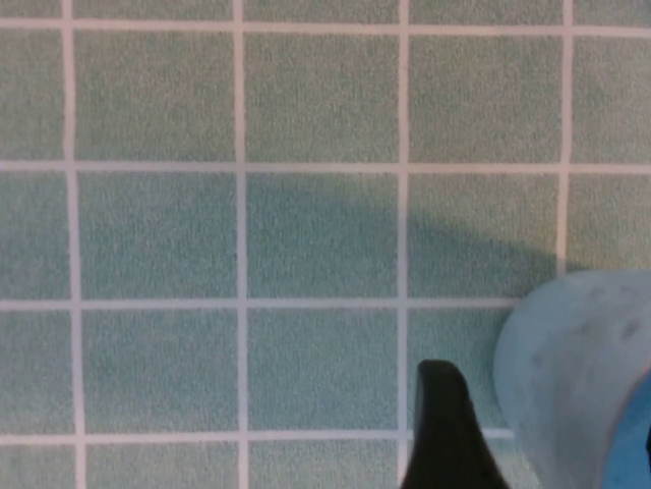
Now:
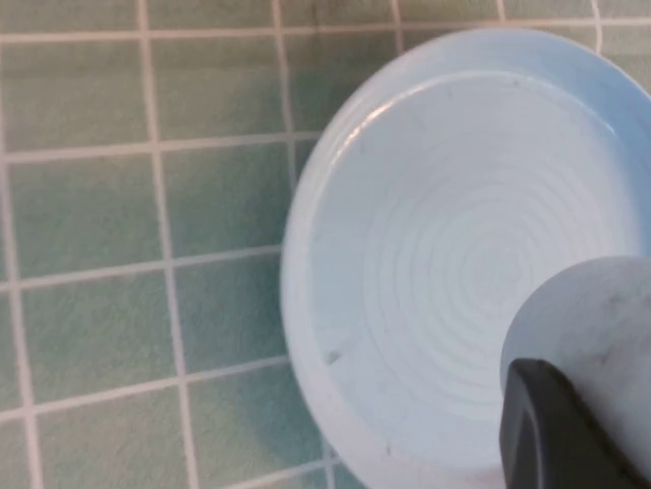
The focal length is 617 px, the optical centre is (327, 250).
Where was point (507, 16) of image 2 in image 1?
out of view
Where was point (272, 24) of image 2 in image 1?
out of view
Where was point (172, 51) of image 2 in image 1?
out of view
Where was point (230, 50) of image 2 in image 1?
out of view
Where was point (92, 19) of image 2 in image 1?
out of view
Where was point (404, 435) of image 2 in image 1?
out of view
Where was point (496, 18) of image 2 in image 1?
out of view
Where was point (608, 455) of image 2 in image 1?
on the gripper
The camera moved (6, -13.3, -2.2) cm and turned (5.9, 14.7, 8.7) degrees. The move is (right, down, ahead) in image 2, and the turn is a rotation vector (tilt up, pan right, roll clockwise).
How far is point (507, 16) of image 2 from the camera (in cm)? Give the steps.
Same point in image 1: out of view, so can't triangulate
Estimated depth ≈ 27.9 cm
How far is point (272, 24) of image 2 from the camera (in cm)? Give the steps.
Same point in image 1: out of view, so can't triangulate
Estimated depth ≈ 25.0 cm
